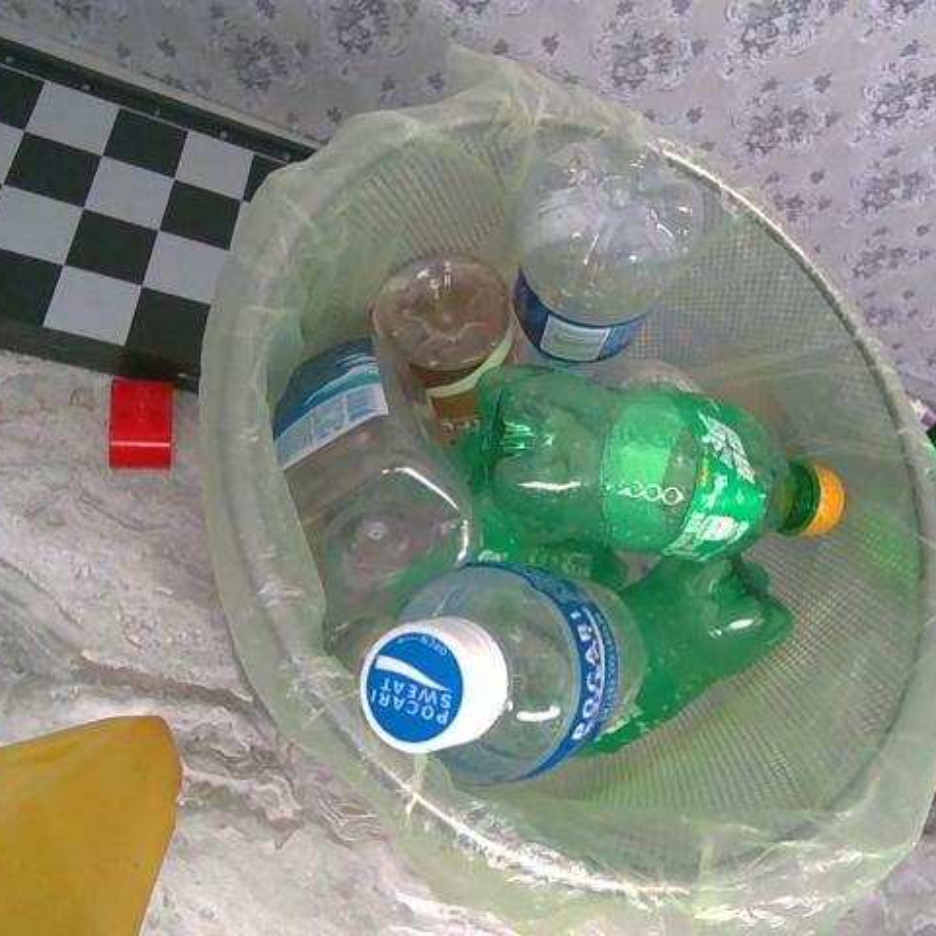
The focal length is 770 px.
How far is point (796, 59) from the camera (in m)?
0.503
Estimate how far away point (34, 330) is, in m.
0.407
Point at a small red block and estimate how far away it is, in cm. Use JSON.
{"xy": [139, 433], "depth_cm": 43.2}
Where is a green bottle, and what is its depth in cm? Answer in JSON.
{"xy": [663, 472], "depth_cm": 26.3}
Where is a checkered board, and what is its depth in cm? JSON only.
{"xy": [78, 199], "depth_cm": 43.6}
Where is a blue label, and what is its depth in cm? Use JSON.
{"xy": [412, 677], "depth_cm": 17.6}
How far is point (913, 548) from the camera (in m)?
0.295
